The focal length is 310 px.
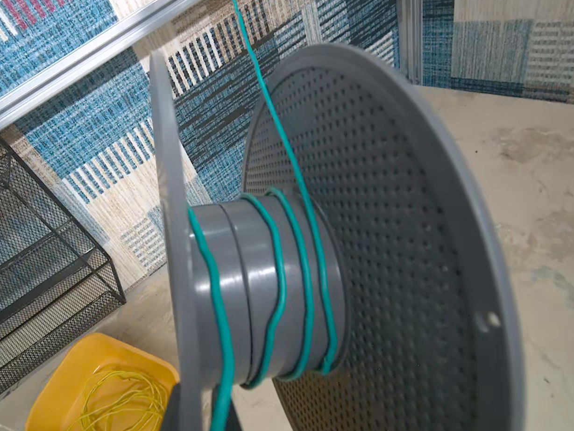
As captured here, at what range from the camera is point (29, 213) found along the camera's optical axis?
44.2cm

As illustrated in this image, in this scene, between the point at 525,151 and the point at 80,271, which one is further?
the point at 525,151

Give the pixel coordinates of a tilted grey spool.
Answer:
(382, 243)

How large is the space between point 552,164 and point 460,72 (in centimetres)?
32.5

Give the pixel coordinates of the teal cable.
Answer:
[291,154]

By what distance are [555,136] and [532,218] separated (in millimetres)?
169

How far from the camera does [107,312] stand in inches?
17.79

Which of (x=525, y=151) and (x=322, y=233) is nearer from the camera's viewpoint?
(x=322, y=233)

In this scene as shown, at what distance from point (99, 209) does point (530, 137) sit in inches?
28.70

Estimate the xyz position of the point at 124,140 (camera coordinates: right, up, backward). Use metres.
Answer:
(-0.287, 0.127, -0.509)

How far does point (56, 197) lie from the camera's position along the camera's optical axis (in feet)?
1.404

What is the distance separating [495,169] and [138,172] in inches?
23.13

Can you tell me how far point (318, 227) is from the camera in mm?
121

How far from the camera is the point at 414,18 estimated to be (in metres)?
0.786

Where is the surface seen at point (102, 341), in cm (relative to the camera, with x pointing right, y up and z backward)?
(-29.6, -19.1, -44.8)

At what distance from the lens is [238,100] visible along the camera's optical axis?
62.5cm

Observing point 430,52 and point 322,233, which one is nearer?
point 322,233

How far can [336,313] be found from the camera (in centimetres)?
11.7

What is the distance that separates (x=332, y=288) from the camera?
0.117 m
